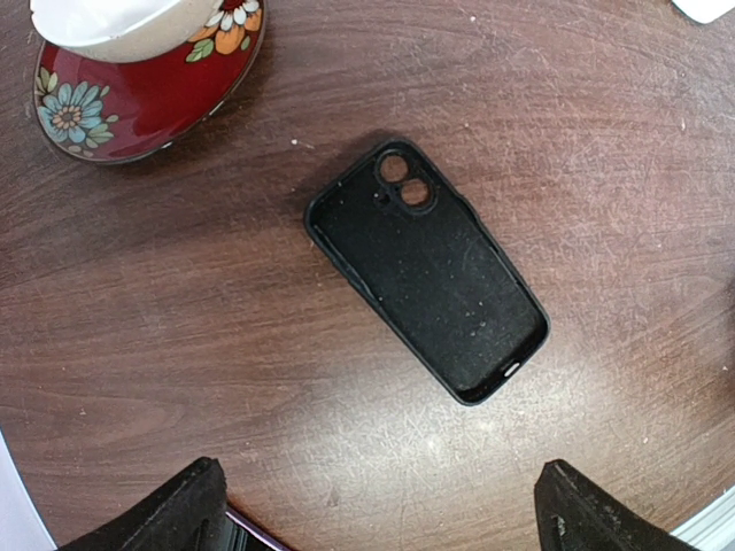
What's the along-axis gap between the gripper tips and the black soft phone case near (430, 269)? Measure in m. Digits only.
0.136
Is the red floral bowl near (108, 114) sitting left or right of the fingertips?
left
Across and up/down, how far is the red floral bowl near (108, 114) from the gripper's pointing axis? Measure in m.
left 0.161; up 0.108
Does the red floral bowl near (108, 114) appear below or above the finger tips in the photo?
above
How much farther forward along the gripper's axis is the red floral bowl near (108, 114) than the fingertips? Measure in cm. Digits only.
13.6
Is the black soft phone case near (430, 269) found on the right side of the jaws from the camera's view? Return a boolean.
true
